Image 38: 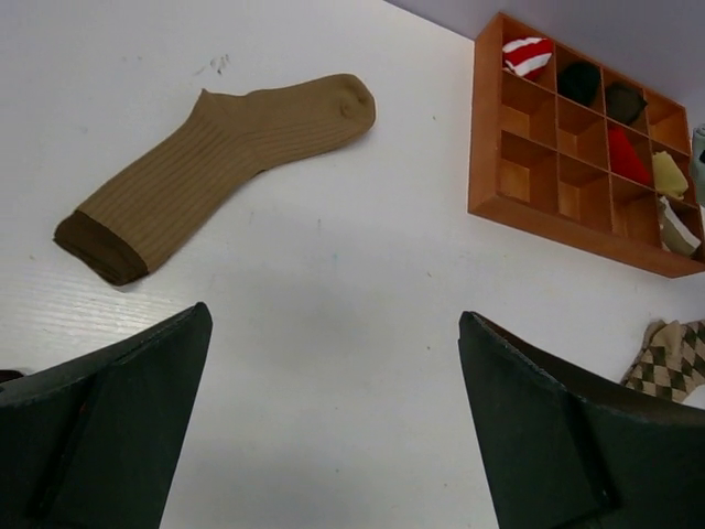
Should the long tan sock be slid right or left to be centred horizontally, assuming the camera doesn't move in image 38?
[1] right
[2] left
[1] right
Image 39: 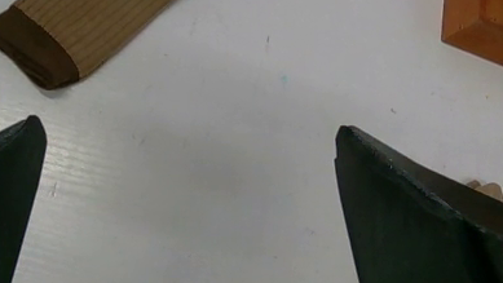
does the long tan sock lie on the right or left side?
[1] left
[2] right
[1] left
